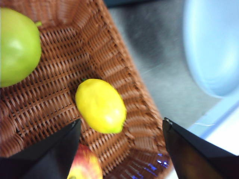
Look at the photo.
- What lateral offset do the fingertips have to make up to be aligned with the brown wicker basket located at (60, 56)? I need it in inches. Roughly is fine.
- left: 4 inches
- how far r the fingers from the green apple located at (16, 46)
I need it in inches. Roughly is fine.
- about 5 inches
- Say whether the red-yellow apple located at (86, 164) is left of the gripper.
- yes
